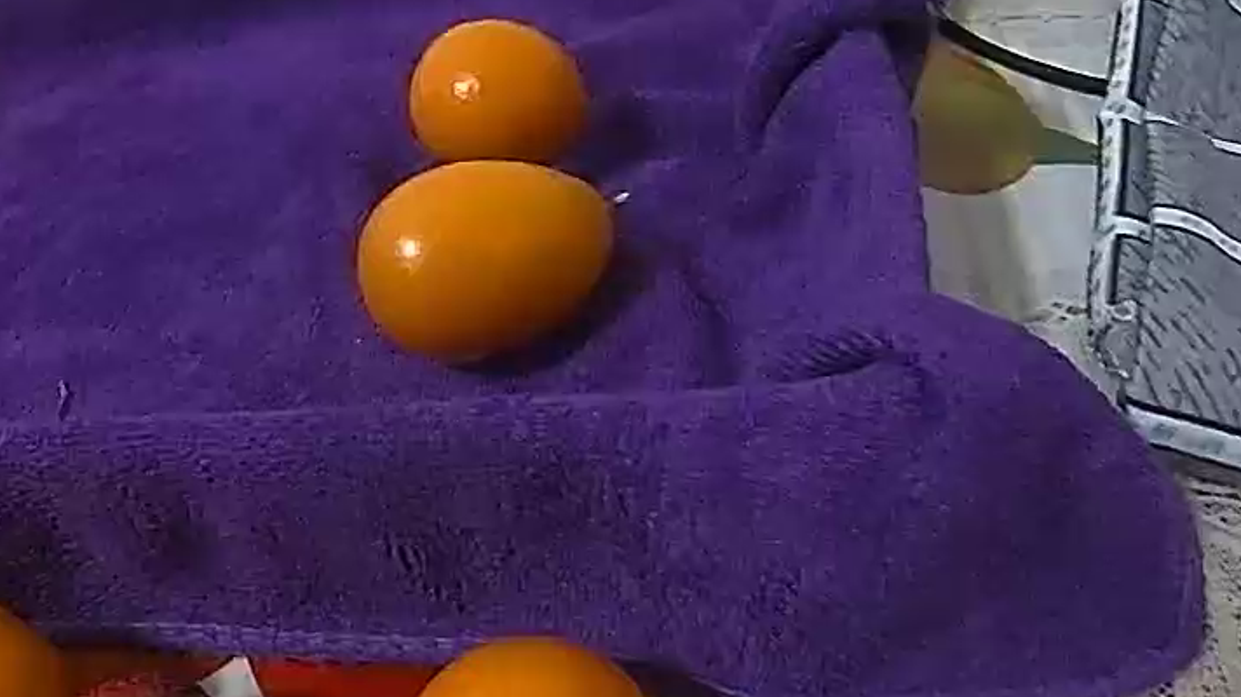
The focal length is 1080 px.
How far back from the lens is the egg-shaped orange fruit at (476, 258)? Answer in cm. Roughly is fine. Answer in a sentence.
It's roughly 16 cm from the lens.
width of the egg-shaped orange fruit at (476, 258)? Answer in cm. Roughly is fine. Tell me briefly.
Probably around 4 cm.
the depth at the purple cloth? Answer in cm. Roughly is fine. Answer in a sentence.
It's about 19 cm away.
